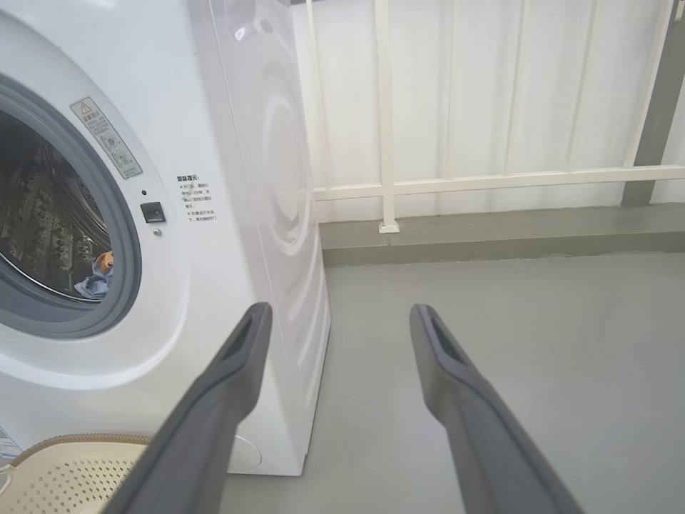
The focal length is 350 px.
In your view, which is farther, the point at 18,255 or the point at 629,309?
the point at 629,309

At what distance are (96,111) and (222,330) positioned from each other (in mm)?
257

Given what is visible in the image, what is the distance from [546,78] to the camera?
1.120 meters

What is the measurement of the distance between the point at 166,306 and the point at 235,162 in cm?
20.3

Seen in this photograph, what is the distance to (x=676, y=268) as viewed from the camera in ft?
3.435

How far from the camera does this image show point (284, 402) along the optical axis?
0.474m

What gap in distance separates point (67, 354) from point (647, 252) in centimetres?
151.7

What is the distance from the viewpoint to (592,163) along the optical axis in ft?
3.962

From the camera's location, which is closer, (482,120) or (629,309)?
(629,309)

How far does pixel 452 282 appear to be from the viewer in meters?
1.096

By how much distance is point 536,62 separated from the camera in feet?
3.629

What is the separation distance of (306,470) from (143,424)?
0.897 feet

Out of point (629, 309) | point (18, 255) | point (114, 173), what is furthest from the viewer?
point (629, 309)

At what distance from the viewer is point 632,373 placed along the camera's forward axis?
2.284 ft

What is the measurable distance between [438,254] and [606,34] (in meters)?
0.792

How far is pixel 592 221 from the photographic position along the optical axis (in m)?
1.210

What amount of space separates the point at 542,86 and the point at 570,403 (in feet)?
3.125

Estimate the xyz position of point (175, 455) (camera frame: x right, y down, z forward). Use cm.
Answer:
(-2.9, 3.4, 5.6)

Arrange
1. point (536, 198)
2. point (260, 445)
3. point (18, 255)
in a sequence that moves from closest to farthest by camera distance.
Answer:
point (260, 445) → point (18, 255) → point (536, 198)

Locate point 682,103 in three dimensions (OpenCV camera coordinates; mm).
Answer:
(1060, -481, 1120)

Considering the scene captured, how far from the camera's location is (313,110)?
3.894 ft

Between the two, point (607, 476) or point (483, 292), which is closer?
point (607, 476)

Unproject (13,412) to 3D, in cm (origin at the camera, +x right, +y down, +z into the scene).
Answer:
(-54.1, 25.3, 52.0)
